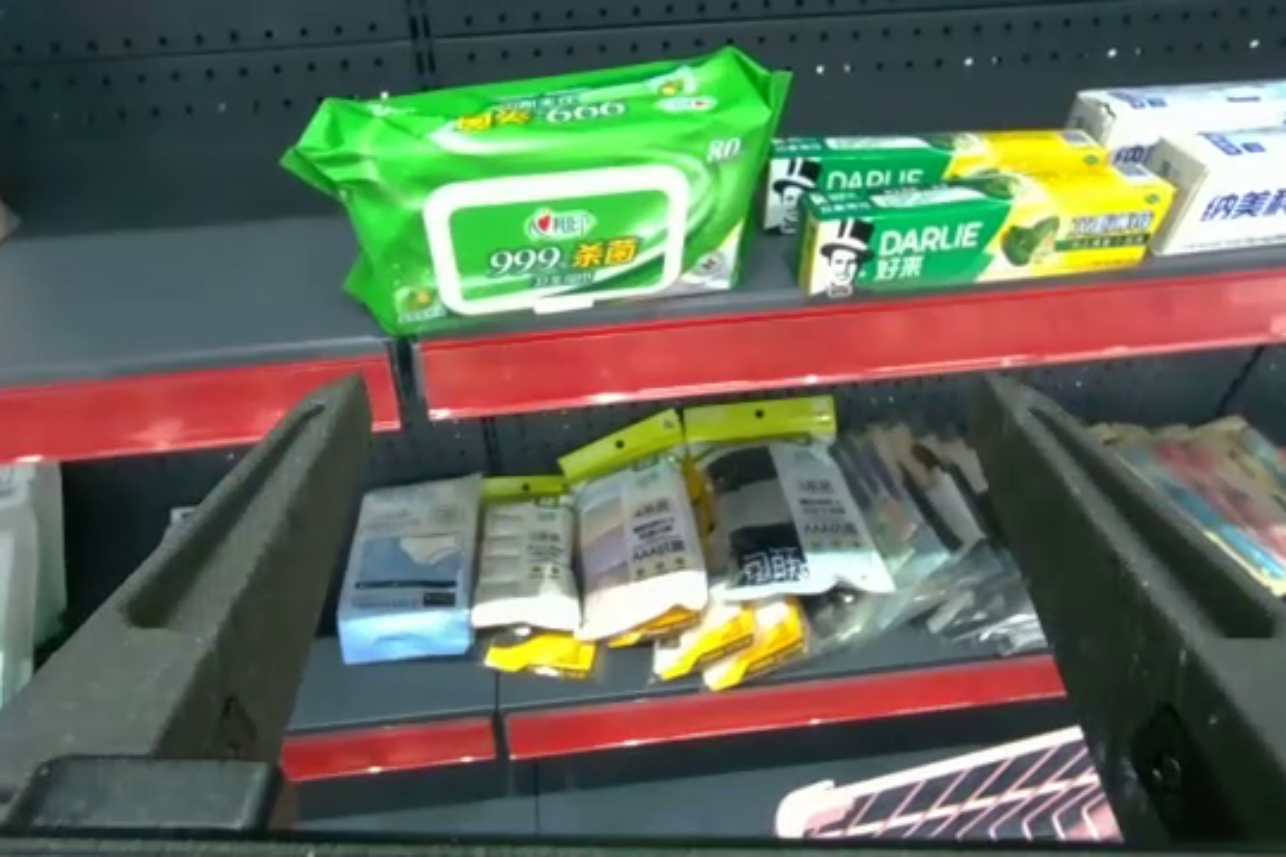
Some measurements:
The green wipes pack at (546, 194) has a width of 10.2 cm.
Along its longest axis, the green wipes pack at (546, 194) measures 17.7 cm.
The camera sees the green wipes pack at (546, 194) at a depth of 32.4 cm.
